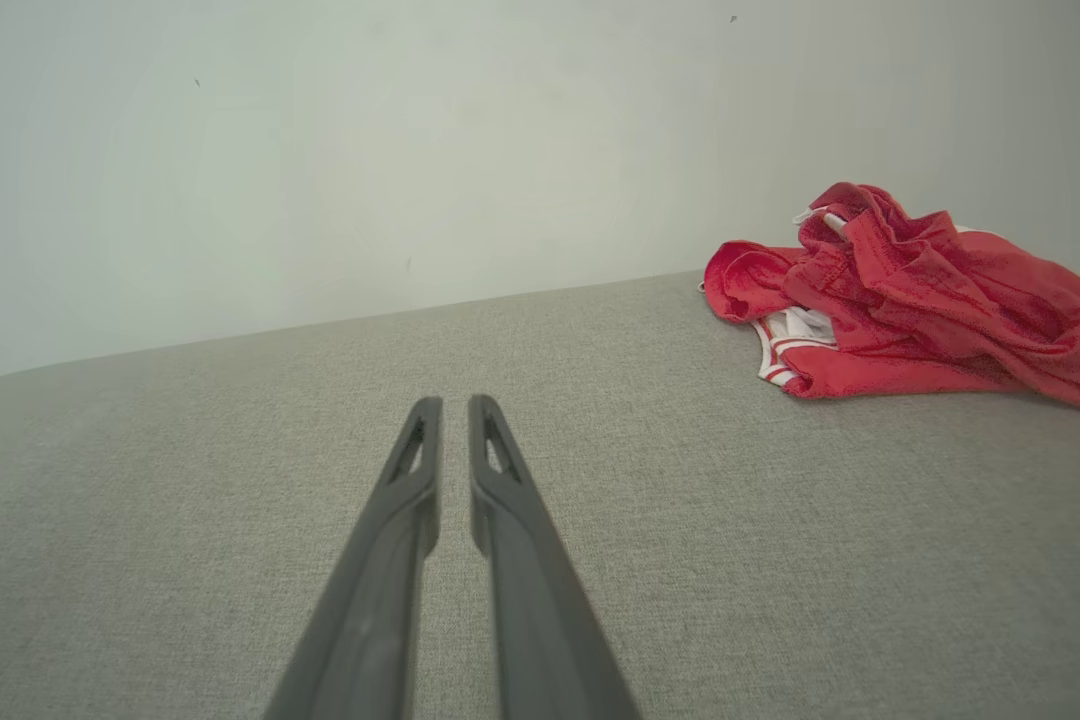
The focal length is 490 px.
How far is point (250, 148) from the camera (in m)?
0.577
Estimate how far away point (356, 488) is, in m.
0.265
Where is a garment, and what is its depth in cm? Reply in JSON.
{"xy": [902, 299], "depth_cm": 24.9}
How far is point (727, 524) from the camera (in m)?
0.214
